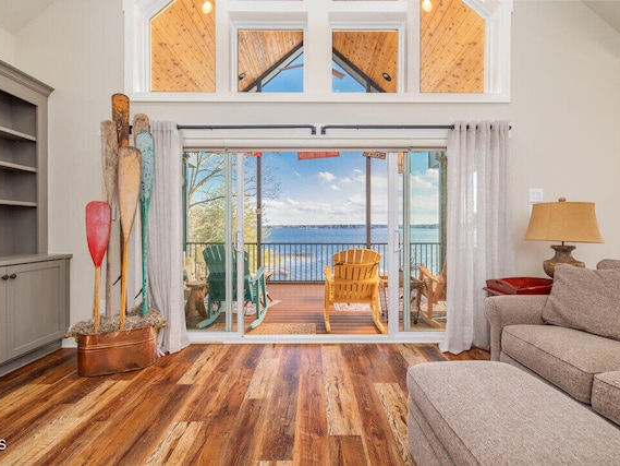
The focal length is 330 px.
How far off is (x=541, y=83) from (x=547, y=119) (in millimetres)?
362

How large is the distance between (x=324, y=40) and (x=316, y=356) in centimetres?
304

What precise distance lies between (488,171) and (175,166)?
2.92 meters

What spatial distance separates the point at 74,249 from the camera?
320 cm

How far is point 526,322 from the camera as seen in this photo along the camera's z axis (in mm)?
2190

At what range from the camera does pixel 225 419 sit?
6.44 feet

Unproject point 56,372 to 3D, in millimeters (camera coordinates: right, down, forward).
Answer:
(-2033, 1118, 2655)

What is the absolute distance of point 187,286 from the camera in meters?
3.31

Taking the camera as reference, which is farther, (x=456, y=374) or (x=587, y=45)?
(x=587, y=45)

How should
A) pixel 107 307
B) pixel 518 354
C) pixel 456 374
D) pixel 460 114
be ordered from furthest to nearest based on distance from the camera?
pixel 460 114
pixel 107 307
pixel 518 354
pixel 456 374

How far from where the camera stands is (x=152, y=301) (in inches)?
121

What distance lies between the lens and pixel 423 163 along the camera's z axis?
3.26 meters

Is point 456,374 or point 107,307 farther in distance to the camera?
point 107,307

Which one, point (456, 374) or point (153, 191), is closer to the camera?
point (456, 374)

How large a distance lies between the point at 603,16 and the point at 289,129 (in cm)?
322

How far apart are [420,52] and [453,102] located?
0.61 m

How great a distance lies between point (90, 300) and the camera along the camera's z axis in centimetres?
321

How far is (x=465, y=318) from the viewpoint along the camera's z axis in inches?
119

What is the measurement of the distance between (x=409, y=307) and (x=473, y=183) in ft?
4.45

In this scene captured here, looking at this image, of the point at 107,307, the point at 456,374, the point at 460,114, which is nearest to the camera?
the point at 456,374

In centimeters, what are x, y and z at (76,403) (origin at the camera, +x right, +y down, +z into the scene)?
(-153, 112, 217)

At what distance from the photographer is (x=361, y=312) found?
4684mm

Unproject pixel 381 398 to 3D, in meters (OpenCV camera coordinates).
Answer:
(0.48, 1.11, 2.17)
